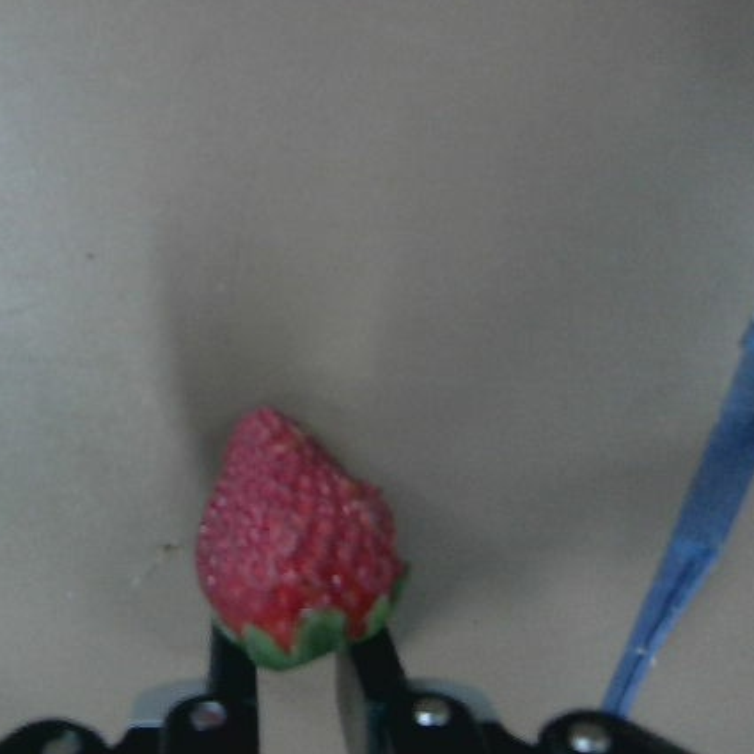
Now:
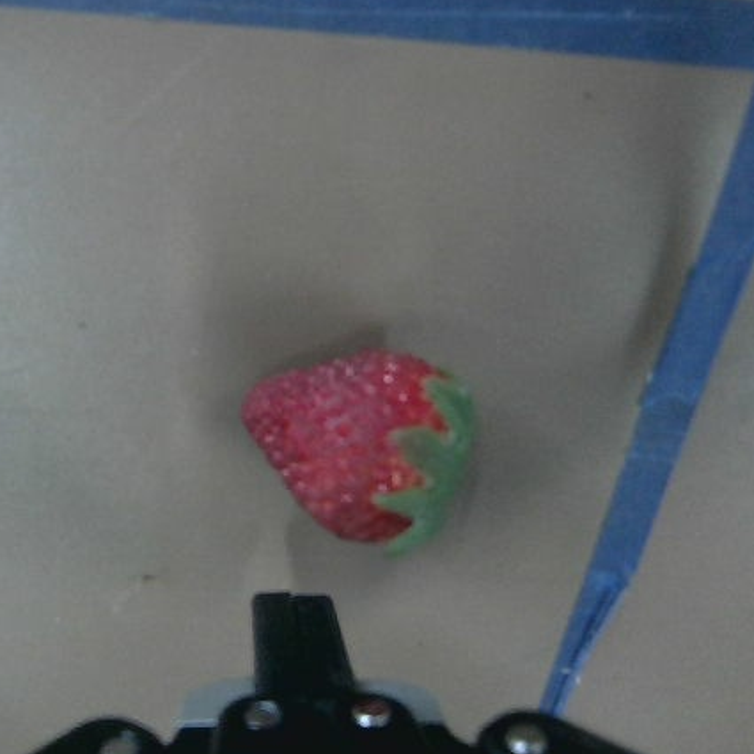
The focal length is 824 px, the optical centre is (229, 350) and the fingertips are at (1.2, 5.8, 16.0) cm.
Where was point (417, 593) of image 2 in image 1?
[476, 568]
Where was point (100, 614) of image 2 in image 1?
[118, 588]
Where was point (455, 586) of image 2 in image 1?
[518, 559]
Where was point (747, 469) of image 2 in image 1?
out of view
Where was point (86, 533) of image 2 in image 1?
[99, 498]
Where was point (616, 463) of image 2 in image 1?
[708, 417]
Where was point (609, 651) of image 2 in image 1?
[690, 630]
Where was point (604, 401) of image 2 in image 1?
[698, 344]
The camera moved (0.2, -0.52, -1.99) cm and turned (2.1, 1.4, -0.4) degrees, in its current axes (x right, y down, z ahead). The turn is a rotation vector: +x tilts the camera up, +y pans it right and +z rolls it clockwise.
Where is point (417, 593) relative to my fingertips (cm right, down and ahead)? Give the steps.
Match in image 1: (476, 568)
Lens distortion: small
With the camera's turn undone = (476, 568) rotated by (-2.1, -1.4, 0.4) degrees = (455, 601)
Shift in x = 455 - 417 = 38 px
Pixels from centre = 455 - 229 = 226 px
Depth = (focal length · move right - pixels from centre · move ahead) / shift = (824 · 0.2 - 226 · (-1.99)) / 38 = (164.8 - (-449.74)) / 38 = 614.54 / 38 = 16.2 cm
Right of the camera = (x - centre x) · depth / focal length = (417 - 229) · 16.2 / 824 = 3.7 cm
Down from the camera = (y - centre y) · depth / focal length = (593 - 350) · 16.2 / 824 = 4.8 cm
Offset = (right, down, depth) - fingertips = (3.7, 4.8, 16.2) - (1.2, 5.8, 16.0) = (2.5, -1.0, 0.2) cm
If I closed now, would that point be between the fingertips? maybe
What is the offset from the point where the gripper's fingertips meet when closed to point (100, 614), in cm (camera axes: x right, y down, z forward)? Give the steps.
Match in image 1: (118, 588)
Lens distortion: small
With the camera's turn undone = (118, 588) rotated by (-2.1, -1.4, 0.4) degrees = (94, 621)
Shift in y = 621 - 614 = 7 px, too small to triangulate
Estimated depth ≈ 16.6 cm
Right of the camera = (x - centre x) · depth / focal length = (100 - 229) · 16.6 / 824 = -2.6 cm
Down from the camera = (y - centre y) · depth / focal length = (614 - 350) · 16.6 / 824 = 5.3 cm
Offset = (right, down, depth) - fingertips = (-2.6, 5.3, 16.6) - (1.2, 5.8, 16.0) = (-3.8, -0.5, 0.6) cm
If I closed now, would that point be between the fingertips? maybe
